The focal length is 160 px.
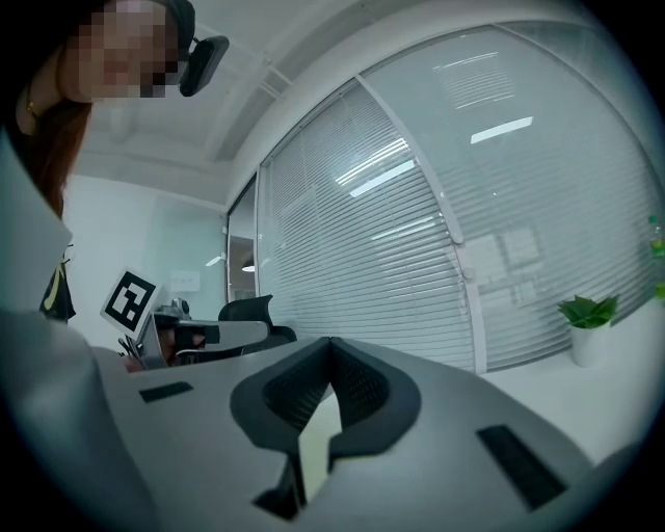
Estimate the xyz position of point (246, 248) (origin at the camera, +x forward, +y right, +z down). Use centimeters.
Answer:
(145.6, -88.1, -14.2)

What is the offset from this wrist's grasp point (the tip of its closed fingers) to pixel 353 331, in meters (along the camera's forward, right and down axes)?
(0.458, 0.081, 0.210)

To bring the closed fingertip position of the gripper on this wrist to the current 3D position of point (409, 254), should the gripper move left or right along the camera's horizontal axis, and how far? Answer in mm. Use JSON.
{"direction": "right", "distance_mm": 246}

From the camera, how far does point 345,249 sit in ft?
2.03

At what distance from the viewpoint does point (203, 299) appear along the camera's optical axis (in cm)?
132.3

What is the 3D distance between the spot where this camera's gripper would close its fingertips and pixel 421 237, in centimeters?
45.7

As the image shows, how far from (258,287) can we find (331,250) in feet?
2.11

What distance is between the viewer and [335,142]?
710 mm

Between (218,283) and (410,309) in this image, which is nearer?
(410,309)

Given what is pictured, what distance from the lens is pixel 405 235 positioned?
0.48 meters

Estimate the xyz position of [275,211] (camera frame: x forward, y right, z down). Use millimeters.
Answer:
(977, -387, -342)

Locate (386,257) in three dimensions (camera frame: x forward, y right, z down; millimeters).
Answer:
(517, 176, -20)

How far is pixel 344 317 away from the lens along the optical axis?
59.6 centimetres

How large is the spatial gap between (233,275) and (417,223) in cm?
185.5

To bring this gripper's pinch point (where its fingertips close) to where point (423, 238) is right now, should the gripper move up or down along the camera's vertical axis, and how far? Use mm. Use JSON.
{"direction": "up", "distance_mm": 129}

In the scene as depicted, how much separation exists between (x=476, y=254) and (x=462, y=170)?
252mm

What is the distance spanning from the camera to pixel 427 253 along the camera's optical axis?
43.4 centimetres

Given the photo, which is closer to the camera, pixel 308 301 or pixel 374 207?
pixel 374 207

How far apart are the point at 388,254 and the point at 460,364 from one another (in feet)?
1.35

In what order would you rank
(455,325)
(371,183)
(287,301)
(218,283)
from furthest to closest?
(218,283), (287,301), (371,183), (455,325)

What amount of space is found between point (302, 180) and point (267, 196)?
0.41 m

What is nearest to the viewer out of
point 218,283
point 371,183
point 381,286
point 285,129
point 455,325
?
point 455,325

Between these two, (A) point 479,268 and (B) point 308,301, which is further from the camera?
(B) point 308,301

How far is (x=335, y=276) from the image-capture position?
0.64 metres

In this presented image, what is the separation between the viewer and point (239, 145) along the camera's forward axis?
73.75 inches

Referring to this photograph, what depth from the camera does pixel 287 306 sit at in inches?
31.70

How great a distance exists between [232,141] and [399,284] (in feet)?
9.35
